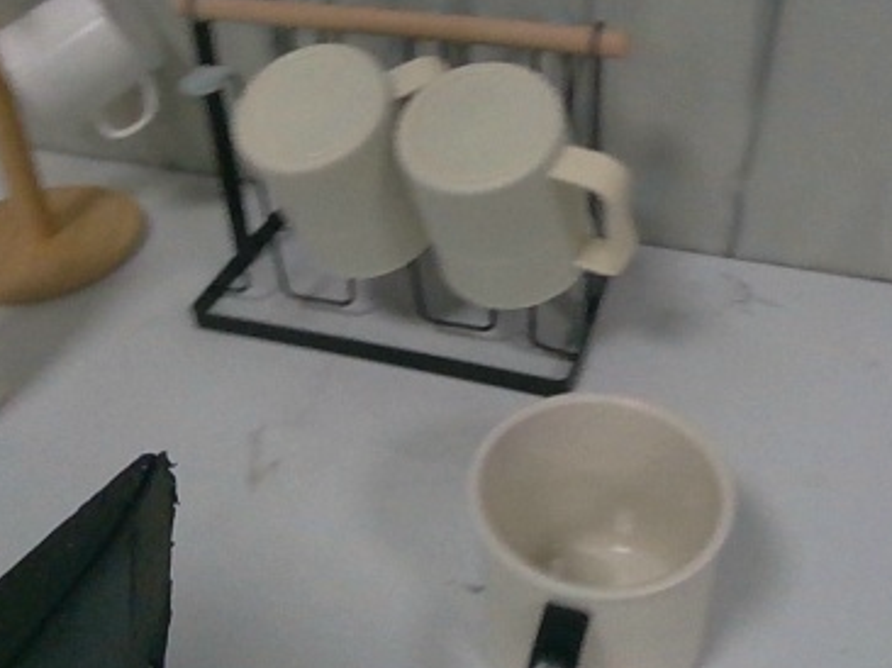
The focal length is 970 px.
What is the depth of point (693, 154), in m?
0.552
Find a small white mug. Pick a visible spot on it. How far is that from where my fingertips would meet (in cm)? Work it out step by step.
Where the fingertips would meet: pixel (528, 459), depth ≈ 10.0 cm
Small white mug: pixel (605, 503), depth ≈ 41.8 cm
Ahead = object depth - fingertip depth = 41.8 - 10.0 = 31.8 cm
Right of the fingertips ≈ 5.8 cm
Down from the fingertips ≈ 9.1 cm
Straight-line distance = sqrt(ahead^2 + right^2 + down^2) = sqrt(31.8^2 + 5.8^2 + 9.1^2) = 33.6 cm
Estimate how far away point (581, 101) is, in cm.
50.0
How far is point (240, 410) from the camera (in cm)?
50.9
